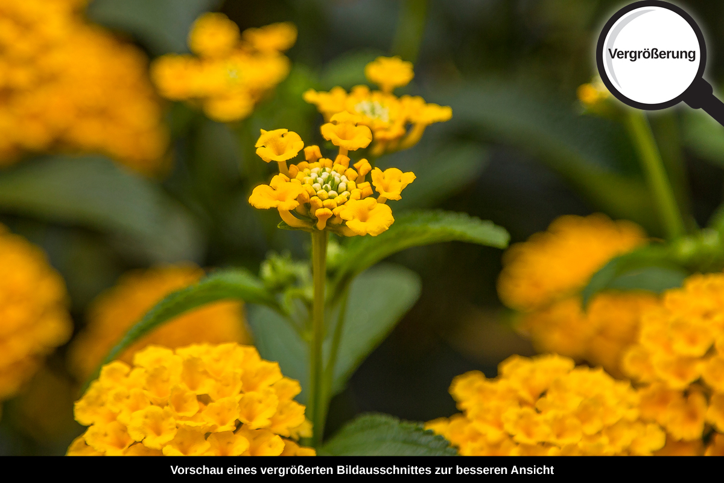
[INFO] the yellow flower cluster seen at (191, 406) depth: 14.5 cm.
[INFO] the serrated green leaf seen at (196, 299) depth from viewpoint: 15.8 cm.
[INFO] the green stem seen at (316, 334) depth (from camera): 15.6 cm.
